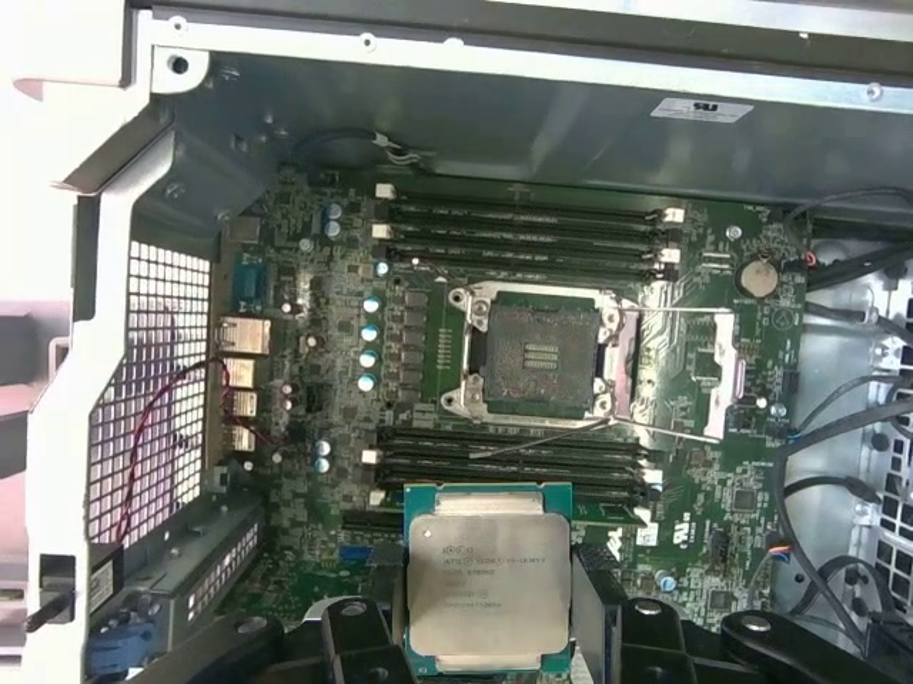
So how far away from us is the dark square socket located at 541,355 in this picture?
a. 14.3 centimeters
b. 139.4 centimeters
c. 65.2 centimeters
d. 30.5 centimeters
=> d
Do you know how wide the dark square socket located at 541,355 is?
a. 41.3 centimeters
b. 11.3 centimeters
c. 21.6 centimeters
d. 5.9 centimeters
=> d
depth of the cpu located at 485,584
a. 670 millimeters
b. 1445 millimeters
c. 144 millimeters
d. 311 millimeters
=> c
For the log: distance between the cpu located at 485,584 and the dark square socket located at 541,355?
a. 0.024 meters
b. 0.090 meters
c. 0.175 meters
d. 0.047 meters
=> c
